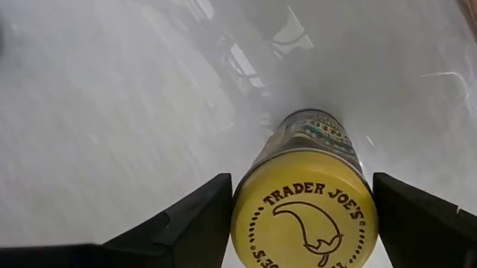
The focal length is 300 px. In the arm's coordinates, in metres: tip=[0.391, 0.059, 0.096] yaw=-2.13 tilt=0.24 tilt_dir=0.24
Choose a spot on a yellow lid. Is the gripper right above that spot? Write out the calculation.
Yellow lid: at (304, 223)
Going straight down, the gripper lands at: (306, 184)
Offset right in the picture ≈ 0.001 m
Offset up in the picture ≈ -0.007 m
Picture right, in the arm's axes = (cos(yaw), sin(yaw)) = (cos(-2.13), sin(-2.13)) = (-0.531, -0.848)
Picture up, in the arm's axes = (-sin(yaw), cos(yaw)) = (0.848, -0.531)
Move = offset right * picture right + offset up * picture up = 0.001 * (-0.531, -0.848) + (-0.007) * (0.848, -0.531) = (-0.006, 0.003) m
Target = tip + move = (0.391, 0.059) + (-0.006, 0.003) = (0.385, 0.062) m
Distance to move = sqrt((-0.006)^2 + 0.003^2) = 0.007 m
Lined up (within 0.02 m)? 0.007 < 0.02, so yes
